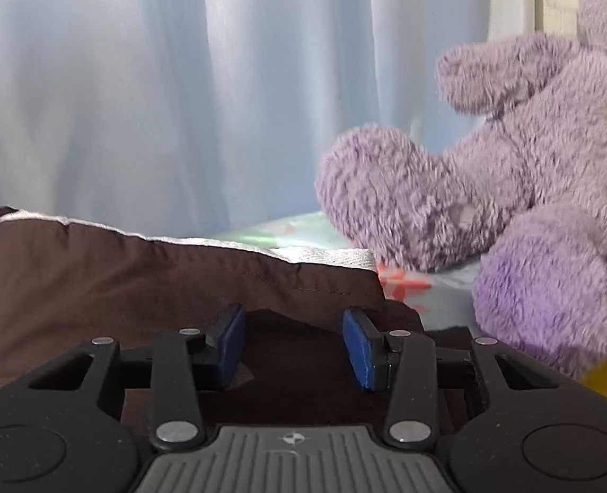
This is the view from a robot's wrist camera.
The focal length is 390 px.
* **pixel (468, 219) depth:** 26cm.
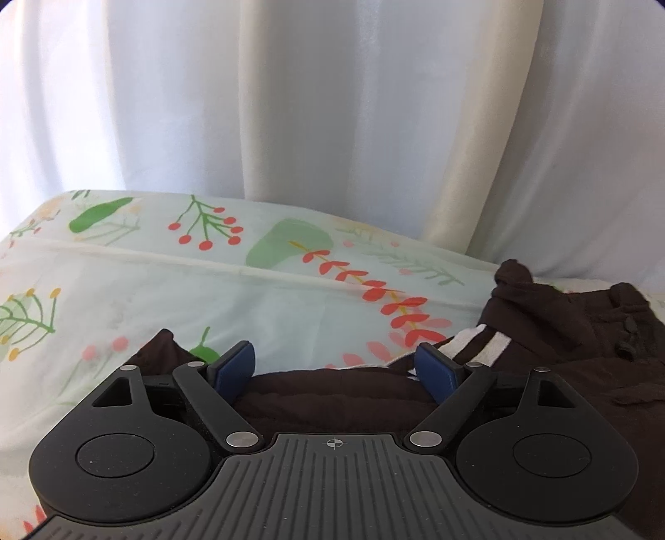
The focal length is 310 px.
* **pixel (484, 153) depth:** 25cm.
